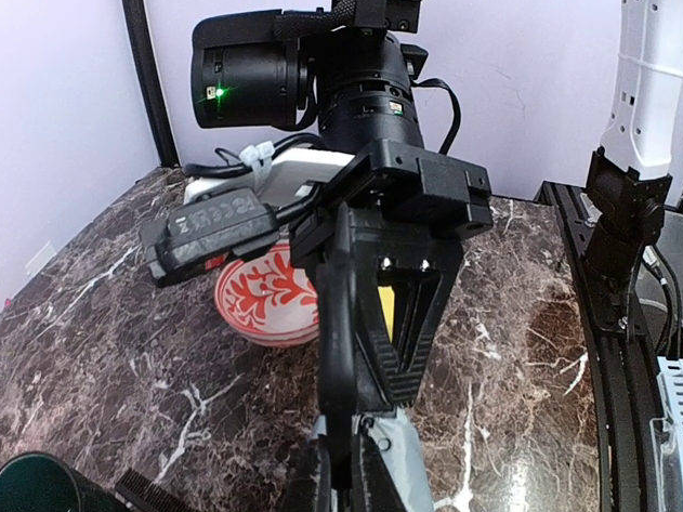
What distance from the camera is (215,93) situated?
177mm

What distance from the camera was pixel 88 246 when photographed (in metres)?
0.468

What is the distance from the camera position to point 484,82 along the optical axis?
47.6cm

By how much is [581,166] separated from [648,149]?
29.8 centimetres

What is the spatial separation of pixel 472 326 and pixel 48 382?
1.428 feet

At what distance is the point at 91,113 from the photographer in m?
0.511

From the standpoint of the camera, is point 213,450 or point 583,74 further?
point 583,74

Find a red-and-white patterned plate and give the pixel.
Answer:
(267,303)

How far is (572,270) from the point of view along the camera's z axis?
38.5 cm

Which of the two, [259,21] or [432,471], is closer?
[259,21]

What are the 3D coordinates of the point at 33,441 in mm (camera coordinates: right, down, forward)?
(-290, 175, 234)

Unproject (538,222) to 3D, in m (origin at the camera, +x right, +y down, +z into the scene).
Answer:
(0.266, -0.045, 0.453)

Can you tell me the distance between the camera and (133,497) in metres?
0.211

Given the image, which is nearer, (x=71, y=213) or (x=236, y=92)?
(x=236, y=92)

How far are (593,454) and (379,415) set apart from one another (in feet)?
0.693

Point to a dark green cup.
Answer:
[40, 487]

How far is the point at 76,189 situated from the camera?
1.687 feet

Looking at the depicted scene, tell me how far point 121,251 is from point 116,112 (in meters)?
0.308

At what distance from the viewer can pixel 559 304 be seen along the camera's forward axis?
0.343 metres

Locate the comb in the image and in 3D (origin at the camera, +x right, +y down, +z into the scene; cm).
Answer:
[147,495], at (-14.6, 18.1, 21.4)
